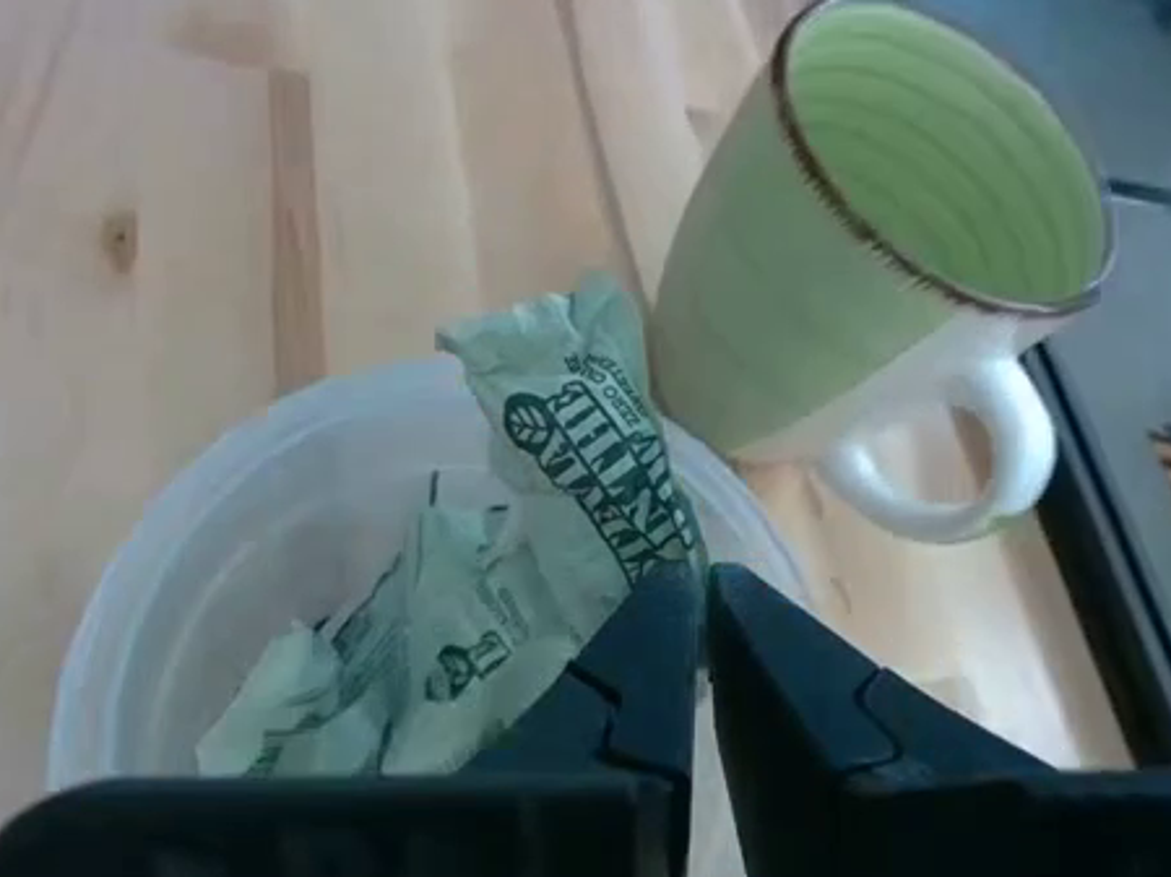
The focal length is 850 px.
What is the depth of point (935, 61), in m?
0.20
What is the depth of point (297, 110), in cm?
24.9
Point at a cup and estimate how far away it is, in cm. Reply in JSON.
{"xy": [888, 256], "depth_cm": 15.7}
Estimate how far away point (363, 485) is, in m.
0.13
